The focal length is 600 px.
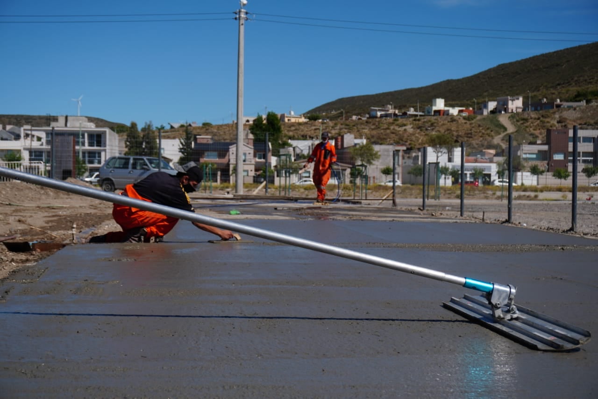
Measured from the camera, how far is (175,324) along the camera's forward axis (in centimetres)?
401

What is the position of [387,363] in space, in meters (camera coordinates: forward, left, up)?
(3.40, -0.50, -0.93)

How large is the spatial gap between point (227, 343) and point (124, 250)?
3592mm

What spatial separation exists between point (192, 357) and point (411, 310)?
191cm

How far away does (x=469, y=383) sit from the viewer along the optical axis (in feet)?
10.3

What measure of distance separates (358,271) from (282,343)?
2.50 meters

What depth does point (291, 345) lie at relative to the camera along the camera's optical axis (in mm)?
3668

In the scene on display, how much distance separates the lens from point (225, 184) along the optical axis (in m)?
31.1

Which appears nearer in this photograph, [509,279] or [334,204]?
[509,279]

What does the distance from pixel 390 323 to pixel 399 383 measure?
1121 millimetres

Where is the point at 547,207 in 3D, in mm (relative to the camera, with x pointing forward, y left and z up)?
(21188, -8789, -281)

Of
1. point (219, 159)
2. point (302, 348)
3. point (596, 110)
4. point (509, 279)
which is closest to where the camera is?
point (302, 348)

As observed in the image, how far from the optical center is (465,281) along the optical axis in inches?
162

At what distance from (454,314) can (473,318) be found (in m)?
0.23

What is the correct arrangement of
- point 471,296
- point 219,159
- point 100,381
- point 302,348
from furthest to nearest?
point 219,159, point 471,296, point 302,348, point 100,381

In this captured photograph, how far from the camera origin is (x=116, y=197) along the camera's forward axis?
3605mm

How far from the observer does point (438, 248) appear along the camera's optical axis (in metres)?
8.08

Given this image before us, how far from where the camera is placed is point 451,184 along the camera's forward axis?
53812 mm

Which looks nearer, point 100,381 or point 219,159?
point 100,381

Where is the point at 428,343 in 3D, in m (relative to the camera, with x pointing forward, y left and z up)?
(3.81, -0.82, -0.91)

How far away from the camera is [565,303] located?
497cm

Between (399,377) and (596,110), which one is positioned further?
(596,110)

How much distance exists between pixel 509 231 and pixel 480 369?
8089mm
